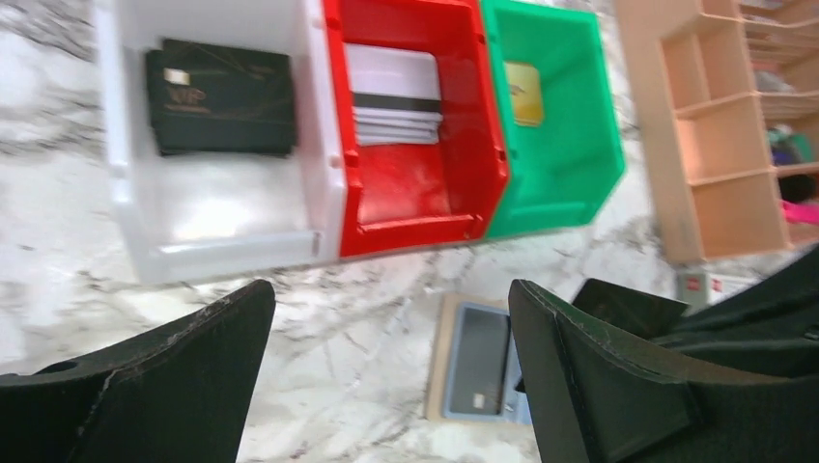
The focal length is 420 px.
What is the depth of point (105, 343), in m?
0.260
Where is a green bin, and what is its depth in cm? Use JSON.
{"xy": [567, 166], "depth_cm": 39.4}
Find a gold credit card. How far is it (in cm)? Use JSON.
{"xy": [522, 72], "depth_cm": 40.5}
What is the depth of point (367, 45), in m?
0.333
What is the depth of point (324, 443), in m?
0.305
